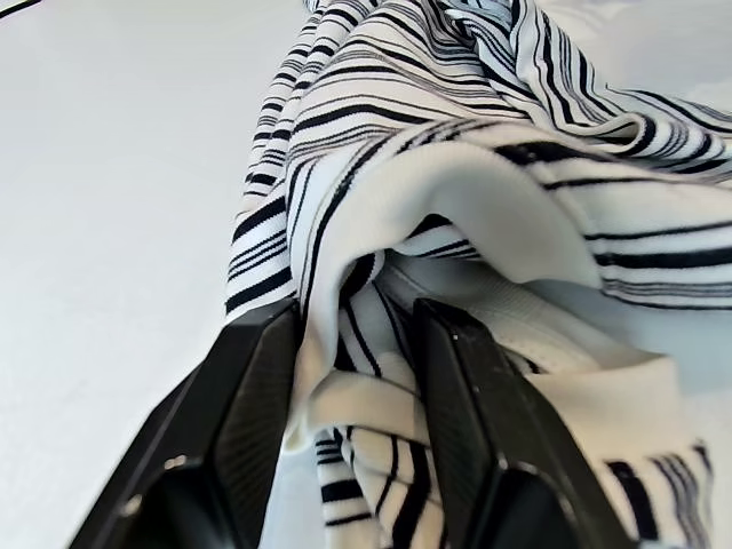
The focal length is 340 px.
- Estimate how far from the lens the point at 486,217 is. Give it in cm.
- 7.3 cm from the camera.
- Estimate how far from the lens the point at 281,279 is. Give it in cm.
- 10.1 cm from the camera.
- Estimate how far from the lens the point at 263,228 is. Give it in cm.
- 11.0 cm from the camera.
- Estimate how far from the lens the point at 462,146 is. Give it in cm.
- 6.7 cm from the camera.
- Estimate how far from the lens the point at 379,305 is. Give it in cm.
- 9.2 cm from the camera.
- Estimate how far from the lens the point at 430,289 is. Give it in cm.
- 9.4 cm from the camera.
